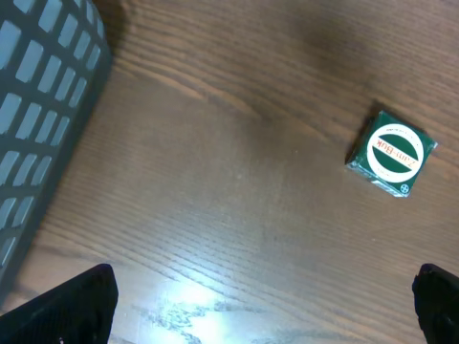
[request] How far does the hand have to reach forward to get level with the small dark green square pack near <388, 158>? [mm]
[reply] That'd be 203 millimetres.
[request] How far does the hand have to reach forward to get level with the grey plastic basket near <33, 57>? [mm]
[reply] That'd be 140 millimetres.
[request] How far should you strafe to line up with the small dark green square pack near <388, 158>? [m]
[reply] Estimate: 0.122 metres right.
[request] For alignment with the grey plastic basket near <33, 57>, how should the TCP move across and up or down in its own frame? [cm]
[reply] Move the gripper 14.7 centimetres left and 5.2 centimetres up.
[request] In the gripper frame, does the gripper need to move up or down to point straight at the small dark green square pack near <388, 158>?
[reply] Shift down.
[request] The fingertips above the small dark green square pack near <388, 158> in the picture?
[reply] No.
